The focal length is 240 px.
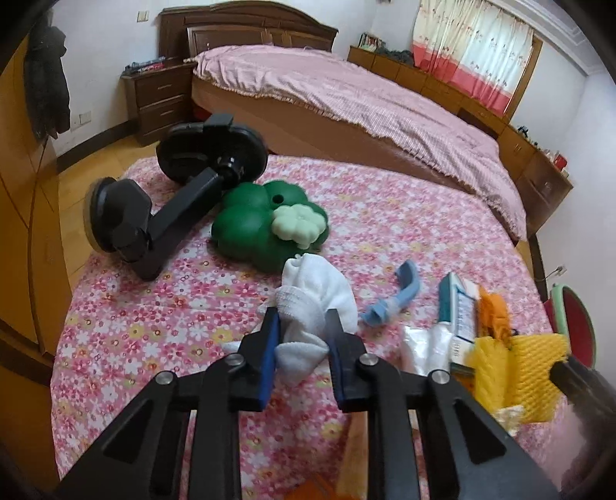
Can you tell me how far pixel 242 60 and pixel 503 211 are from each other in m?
1.560

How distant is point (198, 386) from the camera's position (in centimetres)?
6.8

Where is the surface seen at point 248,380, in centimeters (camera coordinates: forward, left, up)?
(7.2, 1.9, -4.3)

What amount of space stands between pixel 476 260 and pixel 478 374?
0.170 m

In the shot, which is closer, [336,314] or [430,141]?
[336,314]

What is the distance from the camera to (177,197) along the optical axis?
5.82 inches

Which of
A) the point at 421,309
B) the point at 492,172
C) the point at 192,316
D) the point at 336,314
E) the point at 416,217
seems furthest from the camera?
the point at 492,172

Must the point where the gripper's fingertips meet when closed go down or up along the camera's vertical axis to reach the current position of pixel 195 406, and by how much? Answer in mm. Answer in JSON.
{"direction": "down", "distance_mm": 18}

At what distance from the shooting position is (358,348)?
0.089 m

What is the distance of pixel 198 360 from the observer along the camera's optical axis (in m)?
0.123

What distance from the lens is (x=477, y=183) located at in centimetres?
62.1

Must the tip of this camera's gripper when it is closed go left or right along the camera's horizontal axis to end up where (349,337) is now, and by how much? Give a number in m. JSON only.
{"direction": "right", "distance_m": 0.019}

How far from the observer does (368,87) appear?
1.181 m

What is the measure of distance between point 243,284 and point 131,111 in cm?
172.1

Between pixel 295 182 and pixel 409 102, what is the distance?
56.14 inches

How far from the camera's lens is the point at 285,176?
0.830 ft

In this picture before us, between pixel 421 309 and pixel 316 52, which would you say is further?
pixel 316 52

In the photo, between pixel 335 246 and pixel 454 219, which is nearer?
pixel 335 246

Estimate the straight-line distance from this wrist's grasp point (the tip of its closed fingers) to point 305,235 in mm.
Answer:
54

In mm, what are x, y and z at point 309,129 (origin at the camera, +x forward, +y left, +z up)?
(867, -17, 508)

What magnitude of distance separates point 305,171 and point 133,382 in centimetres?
26.5

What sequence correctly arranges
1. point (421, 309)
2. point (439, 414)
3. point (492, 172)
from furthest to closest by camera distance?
point (492, 172), point (421, 309), point (439, 414)

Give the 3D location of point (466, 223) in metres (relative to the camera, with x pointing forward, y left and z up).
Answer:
(0.285, -0.234, 0.045)

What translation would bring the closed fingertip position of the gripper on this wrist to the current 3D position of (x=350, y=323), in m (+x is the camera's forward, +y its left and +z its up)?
(0.000, -0.026, -0.005)

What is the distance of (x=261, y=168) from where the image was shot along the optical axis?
0.205 metres

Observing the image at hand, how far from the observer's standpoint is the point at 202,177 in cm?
16.1

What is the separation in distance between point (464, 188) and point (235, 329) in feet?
2.632
